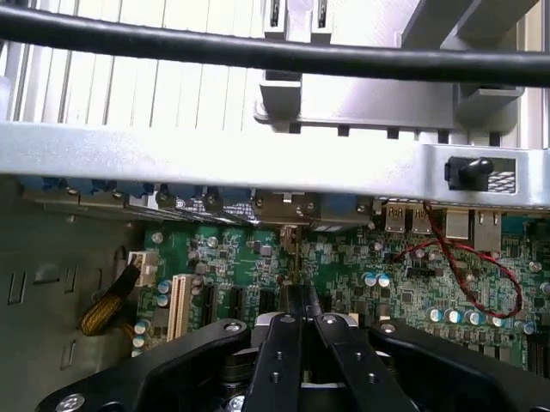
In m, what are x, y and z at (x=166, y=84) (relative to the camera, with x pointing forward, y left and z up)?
(0.286, 0.092, 0.107)

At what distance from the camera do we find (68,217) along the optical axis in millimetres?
177

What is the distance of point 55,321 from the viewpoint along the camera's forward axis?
0.175m

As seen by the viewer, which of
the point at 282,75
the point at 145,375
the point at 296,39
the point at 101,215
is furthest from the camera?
the point at 296,39

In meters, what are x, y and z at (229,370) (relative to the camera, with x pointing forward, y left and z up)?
(0.102, 0.014, -0.049)

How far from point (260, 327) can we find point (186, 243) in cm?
14.8

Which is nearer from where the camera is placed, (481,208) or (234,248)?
(481,208)

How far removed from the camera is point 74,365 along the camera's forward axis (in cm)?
19.2

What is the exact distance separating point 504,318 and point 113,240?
0.270 meters

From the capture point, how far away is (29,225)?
153 millimetres

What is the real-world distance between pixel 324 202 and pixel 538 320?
202mm

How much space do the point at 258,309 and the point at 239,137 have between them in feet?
0.561

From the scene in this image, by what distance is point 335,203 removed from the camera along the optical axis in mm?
131

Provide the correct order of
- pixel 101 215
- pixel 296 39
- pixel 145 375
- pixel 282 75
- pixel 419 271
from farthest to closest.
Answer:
pixel 296 39 > pixel 282 75 > pixel 419 271 > pixel 101 215 > pixel 145 375

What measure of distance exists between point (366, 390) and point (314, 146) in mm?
63

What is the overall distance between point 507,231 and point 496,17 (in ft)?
0.516

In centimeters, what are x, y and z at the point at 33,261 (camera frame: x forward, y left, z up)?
(15.7, 11.3, -2.4)

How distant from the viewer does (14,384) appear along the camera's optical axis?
0.495 feet

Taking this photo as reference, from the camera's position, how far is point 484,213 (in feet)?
0.691

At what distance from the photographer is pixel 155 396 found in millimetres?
82

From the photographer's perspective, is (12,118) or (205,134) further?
(12,118)

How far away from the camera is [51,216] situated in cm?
16.6

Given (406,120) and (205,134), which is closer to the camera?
(205,134)
